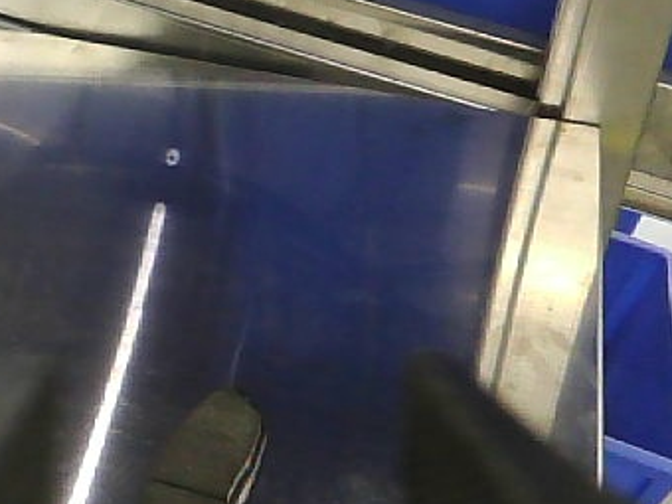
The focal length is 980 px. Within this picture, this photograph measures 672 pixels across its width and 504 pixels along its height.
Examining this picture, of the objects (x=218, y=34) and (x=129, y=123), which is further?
(x=218, y=34)

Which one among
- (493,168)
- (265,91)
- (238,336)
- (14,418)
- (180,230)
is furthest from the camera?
(265,91)

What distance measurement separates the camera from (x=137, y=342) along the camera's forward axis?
0.45 meters

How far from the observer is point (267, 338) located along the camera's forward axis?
18.11 inches

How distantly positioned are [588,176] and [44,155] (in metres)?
0.32

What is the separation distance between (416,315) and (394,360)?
0.03 metres

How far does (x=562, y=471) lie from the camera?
0.310 feet

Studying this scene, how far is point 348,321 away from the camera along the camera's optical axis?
0.48 meters

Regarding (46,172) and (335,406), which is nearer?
(335,406)

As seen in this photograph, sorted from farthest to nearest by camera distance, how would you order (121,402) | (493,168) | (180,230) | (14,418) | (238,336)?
(493,168) > (180,230) > (238,336) > (121,402) > (14,418)

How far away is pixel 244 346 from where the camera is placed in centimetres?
45.4

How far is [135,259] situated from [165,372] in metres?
0.08

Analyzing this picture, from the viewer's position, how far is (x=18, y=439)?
9.9 centimetres

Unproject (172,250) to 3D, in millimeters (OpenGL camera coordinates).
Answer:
(-84, 1, -502)

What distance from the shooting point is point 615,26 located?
1.962 ft

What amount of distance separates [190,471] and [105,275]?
0.447 feet

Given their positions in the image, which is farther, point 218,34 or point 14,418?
point 218,34

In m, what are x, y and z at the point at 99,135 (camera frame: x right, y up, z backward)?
(-0.143, 0.071, -0.580)

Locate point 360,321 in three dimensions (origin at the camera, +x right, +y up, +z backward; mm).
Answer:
(11, -33, -477)

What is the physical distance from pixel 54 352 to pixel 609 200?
389mm

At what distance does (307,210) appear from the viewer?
1.781ft

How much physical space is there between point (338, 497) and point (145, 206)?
209mm

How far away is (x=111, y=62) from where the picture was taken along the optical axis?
652 millimetres
